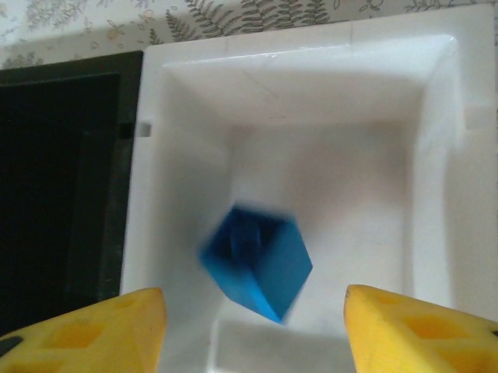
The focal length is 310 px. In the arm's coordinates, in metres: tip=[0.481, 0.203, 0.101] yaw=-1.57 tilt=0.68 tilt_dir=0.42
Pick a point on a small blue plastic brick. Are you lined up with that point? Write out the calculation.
Small blue plastic brick: at (257, 265)
Where the gripper would land if lowered vertically: (279, 285)
Error right in the picture ≈ -0.007 m
Error up in the picture ≈ 0.009 m
Picture right, in the arm's axes = (cos(yaw), sin(yaw)) = (cos(-1.57), sin(-1.57)) = (0.001, -1.000)
Picture up, in the arm's axes = (-sin(yaw), cos(yaw)) = (1.000, 0.001)
Move = error right × picture right + error up × picture up = -0.007 × (0.001, -1.000) + 0.009 × (1.000, 0.001) = (0.009, 0.007) m
Target = tip + move = (0.481, 0.203) + (0.009, 0.007) = (0.490, 0.210) m
Distance to move = √(0.009² + 0.007²) = 0.011 m
Lined up (within 0.02 m)? 0.011 < 0.02, so yes
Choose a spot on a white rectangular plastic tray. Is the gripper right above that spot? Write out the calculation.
White rectangular plastic tray: at (436, 155)
Where the gripper would land if lowered vertically: (279, 285)
Error right in the picture ≈ 0.060 m
Error up in the picture ≈ 0.047 m
Picture right, in the arm's axes = (cos(yaw), sin(yaw)) = (cos(-1.57), sin(-1.57)) = (0.001, -1.000)
Picture up, in the arm's axes = (-sin(yaw), cos(yaw)) = (1.000, 0.001)
Move = error right × picture right + error up × picture up = 0.060 × (0.001, -1.000) + 0.047 × (1.000, 0.001) = (0.047, -0.060) m
Target = tip + move = (0.481, 0.203) + (0.047, -0.060) = (0.528, 0.143) m
Distance to move = √(0.047² + (-0.060)²) = 0.076 m
Lined up (within 0.02 m)? 0.076 ≥ 0.02, so no
